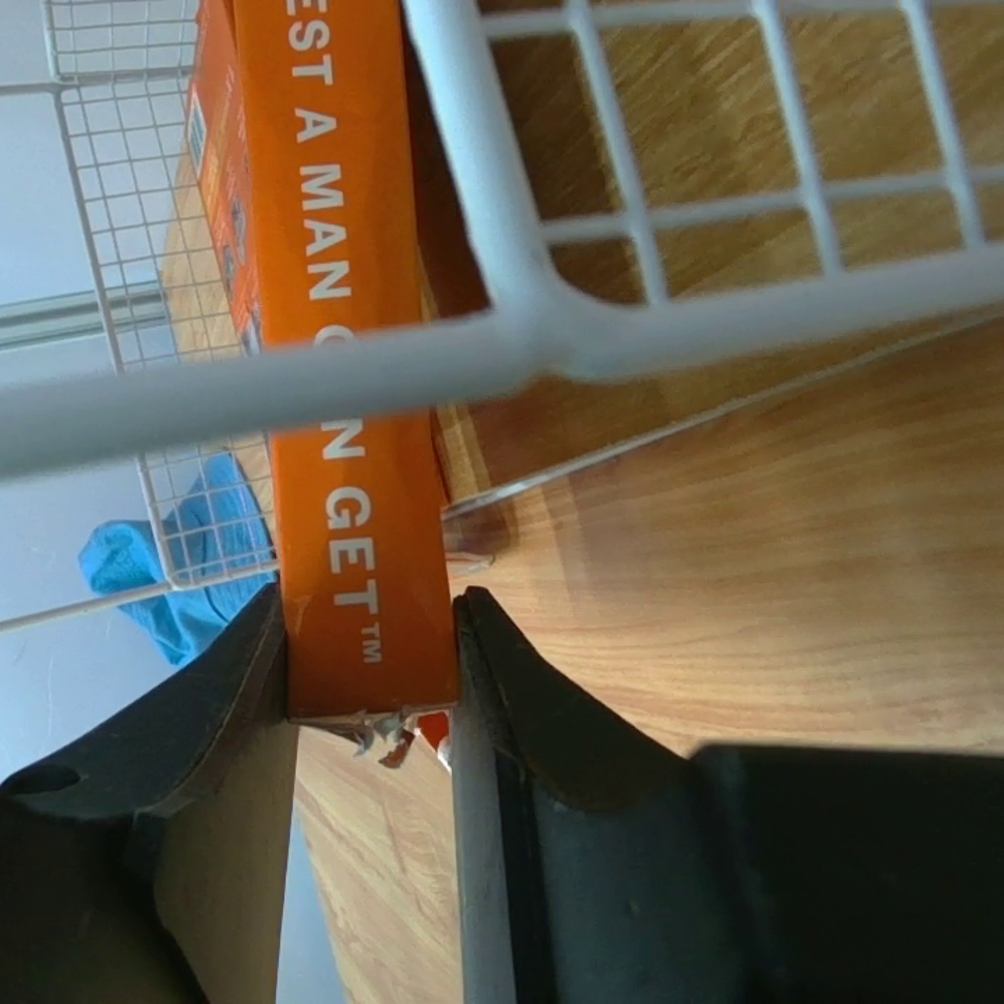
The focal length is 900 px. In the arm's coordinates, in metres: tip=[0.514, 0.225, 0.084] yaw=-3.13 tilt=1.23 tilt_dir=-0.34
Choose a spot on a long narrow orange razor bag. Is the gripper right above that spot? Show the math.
Long narrow orange razor bag: pixel (322, 64)
Going straight down, the gripper lands at: (695, 523)
Error right in the picture ≈ -0.024 m
Error up in the picture ≈ 0.078 m
Picture right, in the arm's axes = (cos(yaw), sin(yaw)) = (cos(-3.13), sin(-3.13)) = (-1.000, -0.012)
Picture up, in the arm's axes = (-sin(yaw), cos(yaw)) = (0.012, -1.000)
Move = error right × picture right + error up × picture up = -0.024 × (-1.000, -0.012) + 0.078 × (0.012, -1.000) = (0.025, -0.078) m
Target = tip + move = (0.514, 0.225) + (0.025, -0.078) = (0.539, 0.147) m
Distance to move = √(0.025² + (-0.078)²) = 0.082 m
Lined up (within 0.02 m)? 0.082 ≥ 0.02, so no
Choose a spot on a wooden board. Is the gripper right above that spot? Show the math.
Wooden board: pixel (936, 559)
Going straight down, the gripper lands at: (695, 523)
Error right in the picture ≈ 0.045 m
Error up in the picture ≈ 0.021 m (measured in the arm's xy plane; from this camera angle, the point appears below the landing spot)
Picture right, in the arm's axes = (cos(yaw), sin(yaw)) = (cos(-3.13), sin(-3.13)) = (-1.000, -0.012)
Picture up, in the arm's axes = (-sin(yaw), cos(yaw)) = (0.012, -1.000)
Move = error right × picture right + error up × picture up = 0.045 × (-1.000, -0.012) + 0.021 × (0.012, -1.000) = (-0.045, -0.022) m
Target = tip + move = (0.514, 0.225) + (-0.045, -0.022) = (0.469, 0.203) m
Distance to move = √((-0.045)² + (-0.022)²) = 0.050 m
Lined up (within 0.02 m)? 0.050 ≥ 0.02, so no
